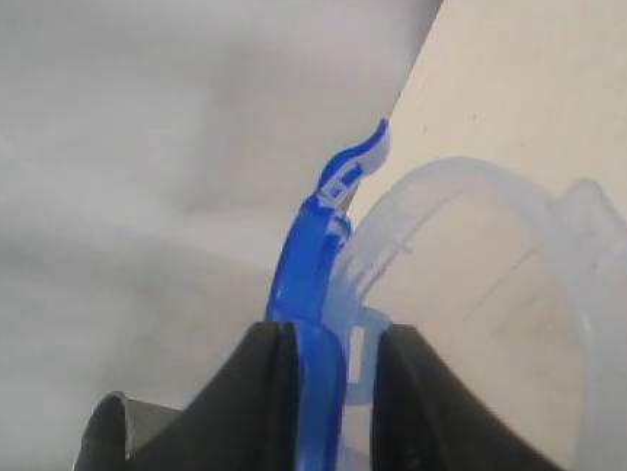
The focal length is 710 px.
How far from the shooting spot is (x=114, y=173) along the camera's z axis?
0.451 meters

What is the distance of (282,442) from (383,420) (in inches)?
0.67

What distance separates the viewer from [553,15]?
0.382 metres

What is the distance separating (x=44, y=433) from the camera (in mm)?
500

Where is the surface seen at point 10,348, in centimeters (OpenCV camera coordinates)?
(-19.2, 7.2, 47.1)

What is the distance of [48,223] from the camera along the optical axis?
0.448m

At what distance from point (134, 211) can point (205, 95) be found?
8.8 centimetres

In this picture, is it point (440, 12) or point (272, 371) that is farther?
point (440, 12)

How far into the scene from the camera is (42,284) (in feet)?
1.517

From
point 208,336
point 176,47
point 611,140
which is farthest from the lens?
point 208,336

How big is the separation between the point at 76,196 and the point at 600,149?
303mm

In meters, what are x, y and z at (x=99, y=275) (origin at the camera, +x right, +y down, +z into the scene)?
(-0.138, 0.026, 0.474)

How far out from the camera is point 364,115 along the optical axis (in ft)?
1.629

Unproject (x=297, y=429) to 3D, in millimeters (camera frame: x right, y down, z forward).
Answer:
(-3, 31, 116)

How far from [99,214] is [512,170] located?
0.254 metres

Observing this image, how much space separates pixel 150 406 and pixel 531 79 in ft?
0.853

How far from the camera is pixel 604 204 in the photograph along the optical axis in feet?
1.039

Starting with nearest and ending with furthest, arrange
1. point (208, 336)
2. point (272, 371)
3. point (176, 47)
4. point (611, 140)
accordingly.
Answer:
point (272, 371), point (611, 140), point (176, 47), point (208, 336)

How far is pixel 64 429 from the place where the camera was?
0.504 m

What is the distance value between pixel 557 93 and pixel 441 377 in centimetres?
30.3

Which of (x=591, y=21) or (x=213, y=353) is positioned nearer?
(x=591, y=21)

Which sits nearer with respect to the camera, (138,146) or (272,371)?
(272,371)

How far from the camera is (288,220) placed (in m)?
0.508
